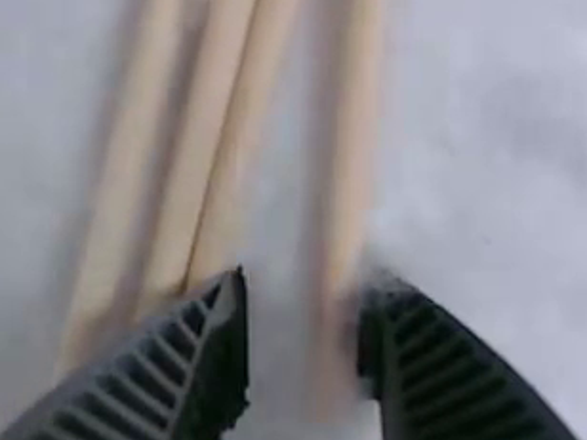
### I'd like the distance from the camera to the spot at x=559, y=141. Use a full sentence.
As far as I can tell, the spot at x=559, y=141 is 4.5 inches from the camera.

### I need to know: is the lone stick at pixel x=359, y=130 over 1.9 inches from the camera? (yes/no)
Yes.

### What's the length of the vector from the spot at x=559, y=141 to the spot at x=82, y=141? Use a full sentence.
Taking depth into account, the spot at x=559, y=141 and the spot at x=82, y=141 are 2.6 inches apart.

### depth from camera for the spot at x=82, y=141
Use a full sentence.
The range from the camera to the spot at x=82, y=141 is 4.8 inches.

